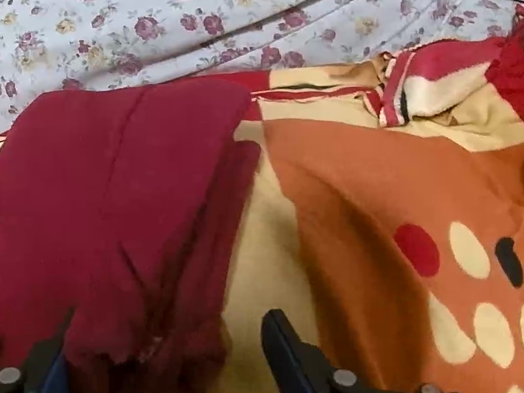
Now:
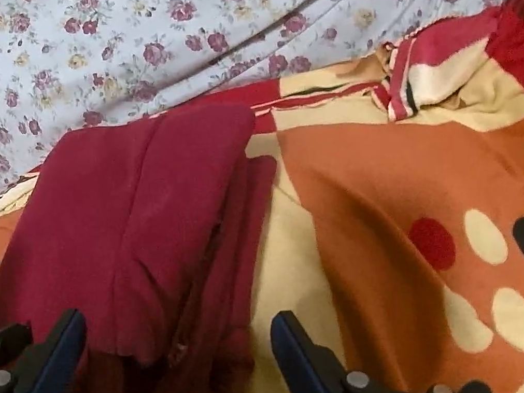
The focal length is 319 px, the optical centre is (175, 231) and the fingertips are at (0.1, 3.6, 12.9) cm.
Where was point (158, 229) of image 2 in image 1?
[140, 208]
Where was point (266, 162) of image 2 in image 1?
[251, 149]
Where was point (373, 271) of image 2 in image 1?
[357, 271]
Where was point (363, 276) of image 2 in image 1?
[347, 275]
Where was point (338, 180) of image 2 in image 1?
[325, 176]
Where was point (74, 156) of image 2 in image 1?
[48, 119]
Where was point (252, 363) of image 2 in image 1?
[222, 358]
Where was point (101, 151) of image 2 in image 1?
[79, 117]
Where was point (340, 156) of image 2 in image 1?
[329, 153]
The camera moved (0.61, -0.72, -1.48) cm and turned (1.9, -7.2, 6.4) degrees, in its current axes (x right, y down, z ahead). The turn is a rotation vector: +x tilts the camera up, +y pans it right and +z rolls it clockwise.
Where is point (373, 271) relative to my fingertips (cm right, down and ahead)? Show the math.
Same point in image 1: (357, 271)
Lens distortion: too large to triangulate
Depth by eye ≈ 13.6 cm
Right of the camera ≈ 9.9 cm
Down from the camera ≈ 2.0 cm
From the fingertips = (right, down, depth) - fingertips = (9.9, 2.0, 13.6) - (0.1, 3.6, 12.9) = (9.8, -1.6, 0.7) cm
Would closing now pinch that exact spot? no
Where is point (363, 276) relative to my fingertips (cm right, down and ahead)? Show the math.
Same point in image 1: (347, 275)
Lens distortion: too large to triangulate
Depth by eye ≈ 13.7 cm
Right of the camera ≈ 9.3 cm
Down from the camera ≈ 2.2 cm
From the fingertips = (right, down, depth) - fingertips = (9.3, 2.2, 13.7) - (0.1, 3.6, 12.9) = (9.2, -1.4, 0.8) cm
Would closing now pinch that exact spot? no
